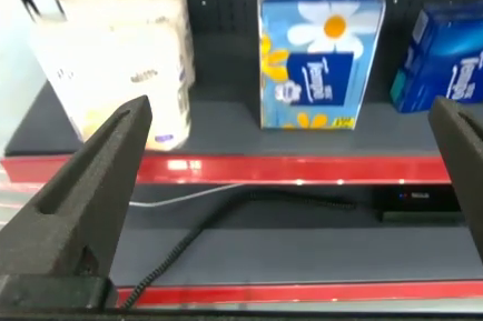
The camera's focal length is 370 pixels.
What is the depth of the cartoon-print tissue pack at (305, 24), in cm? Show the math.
Actual span ≈ 13.1 cm
Edges: (259, 24), (380, 24)
Span in pixels = 380 − 259 = 121 px
Distance = focal length × actual span / span in pixels = 370 × 13.1 / 121 = 40.1 cm
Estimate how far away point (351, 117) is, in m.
0.500
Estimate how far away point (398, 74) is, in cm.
53.9
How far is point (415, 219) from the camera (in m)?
0.847
